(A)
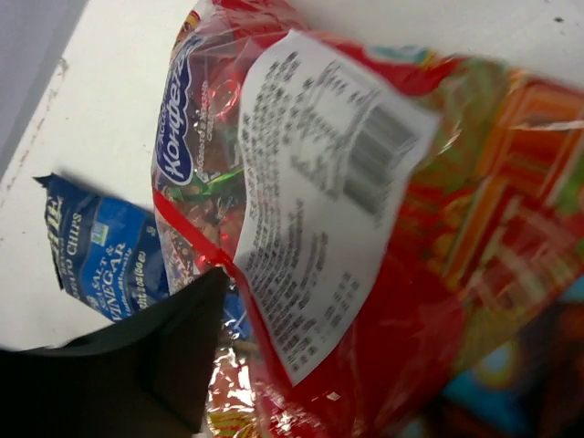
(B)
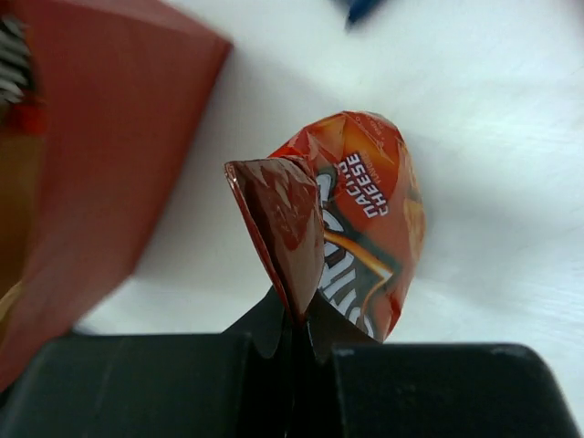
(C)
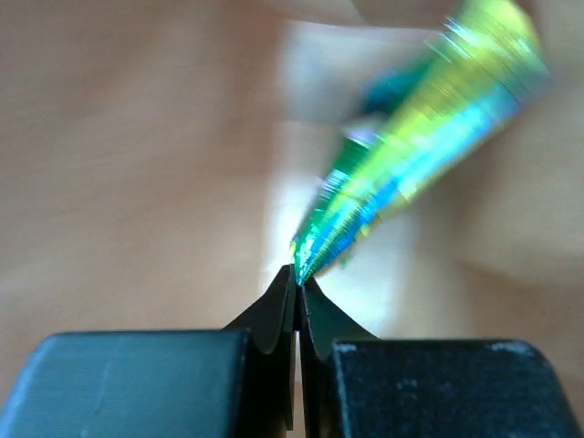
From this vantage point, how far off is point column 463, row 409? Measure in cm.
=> 3.0 centimeters from the camera.
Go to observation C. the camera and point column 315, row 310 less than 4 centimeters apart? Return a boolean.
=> false
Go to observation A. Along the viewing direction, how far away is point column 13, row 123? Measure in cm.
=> 40.7 centimeters, roughly.
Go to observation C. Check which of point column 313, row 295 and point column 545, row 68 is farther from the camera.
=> Point column 545, row 68 sits farther back.
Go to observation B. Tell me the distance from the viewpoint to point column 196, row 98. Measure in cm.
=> I'd estimate 34.6 centimeters.
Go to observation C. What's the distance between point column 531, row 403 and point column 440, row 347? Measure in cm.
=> My estimate is 0.8 centimeters.
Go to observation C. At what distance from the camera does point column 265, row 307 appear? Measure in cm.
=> About 9.8 centimeters from the camera.
